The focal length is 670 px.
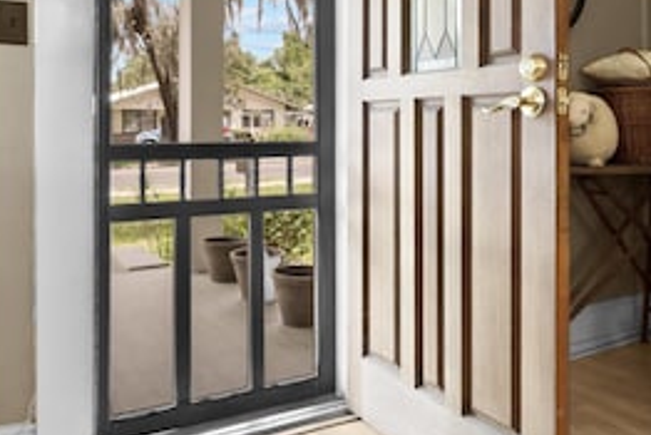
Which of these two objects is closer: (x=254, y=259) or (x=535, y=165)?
(x=535, y=165)

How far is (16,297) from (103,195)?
386 mm

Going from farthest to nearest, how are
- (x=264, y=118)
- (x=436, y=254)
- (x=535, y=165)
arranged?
1. (x=264, y=118)
2. (x=436, y=254)
3. (x=535, y=165)

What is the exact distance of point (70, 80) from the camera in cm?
179

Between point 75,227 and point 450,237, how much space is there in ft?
3.38

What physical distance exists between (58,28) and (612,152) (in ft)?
6.56

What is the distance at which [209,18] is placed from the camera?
2.25 meters

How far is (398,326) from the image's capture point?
2186 mm

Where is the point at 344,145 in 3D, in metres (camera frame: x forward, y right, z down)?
(2.41, 0.06, -0.27)

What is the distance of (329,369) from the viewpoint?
100 inches

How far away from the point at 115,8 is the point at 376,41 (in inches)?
33.2

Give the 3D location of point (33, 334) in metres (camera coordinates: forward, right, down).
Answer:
(1.88, -0.78, 0.30)

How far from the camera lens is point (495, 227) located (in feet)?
5.77

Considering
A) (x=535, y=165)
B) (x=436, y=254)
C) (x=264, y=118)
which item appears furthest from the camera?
(x=264, y=118)

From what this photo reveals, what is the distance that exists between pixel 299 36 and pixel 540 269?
124 centimetres

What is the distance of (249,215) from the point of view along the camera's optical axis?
7.74 feet

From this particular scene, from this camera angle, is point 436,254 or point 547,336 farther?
point 436,254

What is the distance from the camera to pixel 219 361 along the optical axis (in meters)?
2.43

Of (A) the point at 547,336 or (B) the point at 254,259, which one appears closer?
(A) the point at 547,336

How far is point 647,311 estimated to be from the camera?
3194 mm

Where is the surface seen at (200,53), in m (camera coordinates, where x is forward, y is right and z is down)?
(2.24, -0.43, -0.57)

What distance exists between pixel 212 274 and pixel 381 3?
3.56ft

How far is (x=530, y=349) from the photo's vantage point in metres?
1.67
